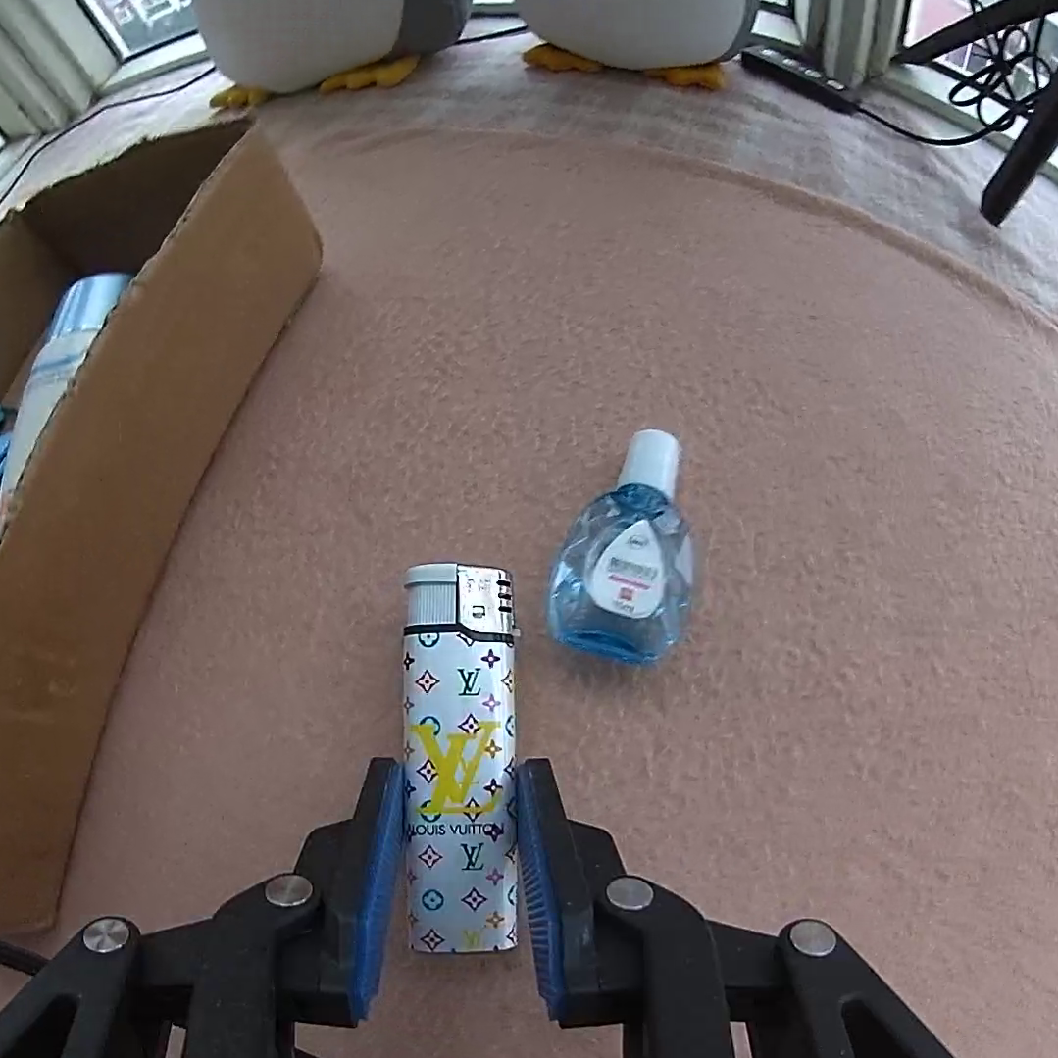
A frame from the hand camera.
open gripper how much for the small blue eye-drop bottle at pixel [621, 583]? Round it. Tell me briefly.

Width-wise, the small blue eye-drop bottle at pixel [621, 583] comes in at 1 inch.

